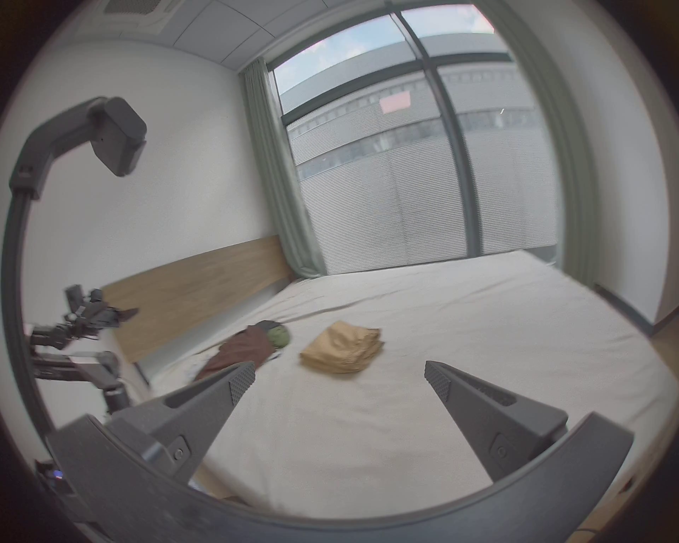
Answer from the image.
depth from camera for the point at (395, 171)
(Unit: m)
1.315
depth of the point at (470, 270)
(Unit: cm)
97.1
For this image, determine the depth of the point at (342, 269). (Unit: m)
1.715
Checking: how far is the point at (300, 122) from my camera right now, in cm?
144.7
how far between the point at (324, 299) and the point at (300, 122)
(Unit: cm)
167.0
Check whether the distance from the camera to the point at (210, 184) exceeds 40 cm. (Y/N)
Y
